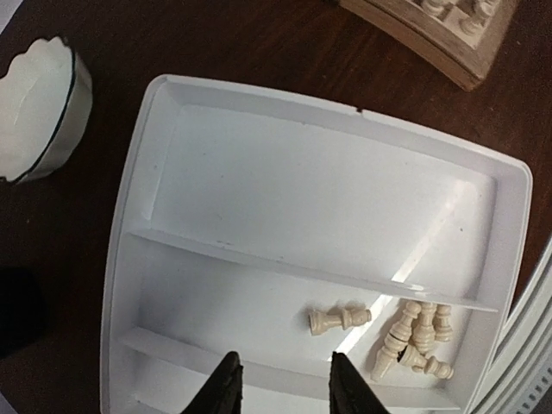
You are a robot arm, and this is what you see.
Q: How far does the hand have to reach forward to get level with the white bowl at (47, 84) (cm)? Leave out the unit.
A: 18
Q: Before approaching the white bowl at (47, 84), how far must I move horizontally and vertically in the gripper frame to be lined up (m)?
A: 0.24 to the left / 0.12 up
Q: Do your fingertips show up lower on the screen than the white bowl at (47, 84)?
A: yes
